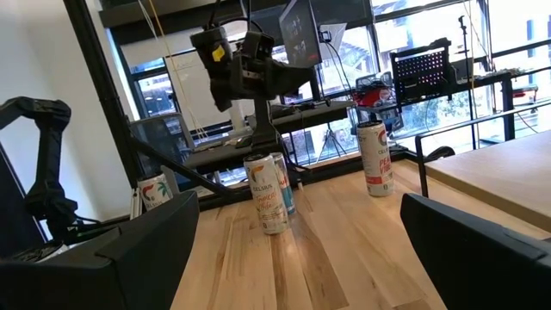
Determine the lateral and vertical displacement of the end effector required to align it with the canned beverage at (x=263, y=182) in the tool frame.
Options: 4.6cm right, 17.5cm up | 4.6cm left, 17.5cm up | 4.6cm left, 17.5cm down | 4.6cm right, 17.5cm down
4.6cm left, 17.5cm down
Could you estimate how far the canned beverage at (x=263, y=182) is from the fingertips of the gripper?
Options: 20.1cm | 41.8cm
41.8cm
